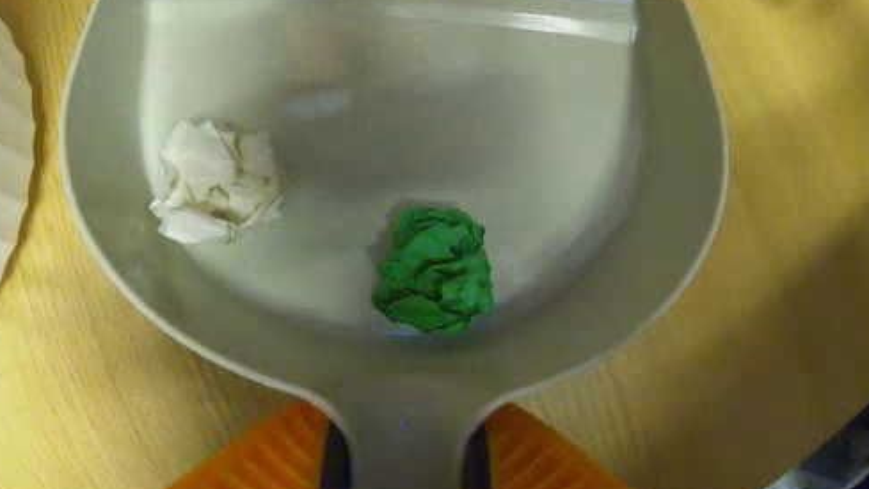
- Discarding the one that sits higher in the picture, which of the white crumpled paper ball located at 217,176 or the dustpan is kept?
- the white crumpled paper ball
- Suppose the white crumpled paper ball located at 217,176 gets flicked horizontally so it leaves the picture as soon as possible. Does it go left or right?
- left
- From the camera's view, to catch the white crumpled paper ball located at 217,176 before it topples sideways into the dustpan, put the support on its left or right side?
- right
